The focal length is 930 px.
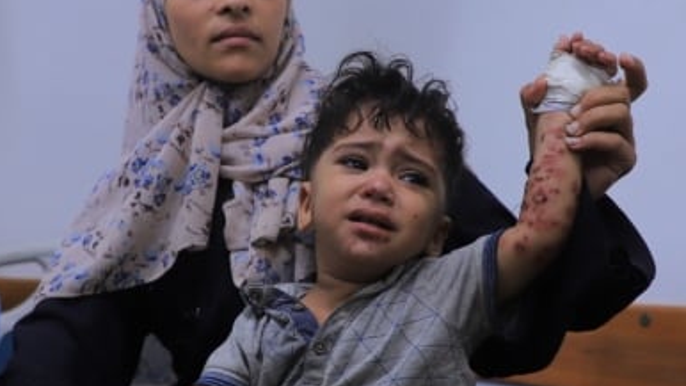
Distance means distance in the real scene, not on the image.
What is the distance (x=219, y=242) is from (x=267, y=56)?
0.88 feet

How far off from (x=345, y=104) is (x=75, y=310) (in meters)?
0.40

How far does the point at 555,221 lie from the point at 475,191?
0.81ft

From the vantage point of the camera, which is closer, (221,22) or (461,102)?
(221,22)

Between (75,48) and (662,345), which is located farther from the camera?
(75,48)

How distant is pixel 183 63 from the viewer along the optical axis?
1.29 metres

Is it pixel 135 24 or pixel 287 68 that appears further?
pixel 135 24

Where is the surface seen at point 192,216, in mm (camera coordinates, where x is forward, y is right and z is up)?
(1140, -186, -29)

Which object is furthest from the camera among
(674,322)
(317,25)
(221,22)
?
(317,25)

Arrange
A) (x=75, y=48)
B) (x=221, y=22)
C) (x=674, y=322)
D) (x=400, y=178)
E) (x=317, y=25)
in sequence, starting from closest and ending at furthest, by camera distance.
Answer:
(x=400, y=178) → (x=221, y=22) → (x=674, y=322) → (x=75, y=48) → (x=317, y=25)

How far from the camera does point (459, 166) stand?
3.47 feet

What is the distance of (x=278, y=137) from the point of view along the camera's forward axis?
1176mm

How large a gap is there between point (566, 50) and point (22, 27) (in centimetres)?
161

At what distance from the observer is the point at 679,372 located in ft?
5.39

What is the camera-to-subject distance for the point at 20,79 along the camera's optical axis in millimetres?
2156

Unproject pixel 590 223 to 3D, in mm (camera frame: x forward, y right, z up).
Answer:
(835, 221, -28)

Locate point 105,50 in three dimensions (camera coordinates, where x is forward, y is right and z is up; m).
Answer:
(2.27, -0.58, 0.34)

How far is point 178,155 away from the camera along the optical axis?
1.20 metres

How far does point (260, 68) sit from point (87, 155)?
3.70 feet

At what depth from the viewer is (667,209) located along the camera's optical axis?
174cm

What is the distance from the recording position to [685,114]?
1.73 m

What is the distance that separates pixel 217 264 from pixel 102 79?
1.26 metres

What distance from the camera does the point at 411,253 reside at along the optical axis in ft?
3.26
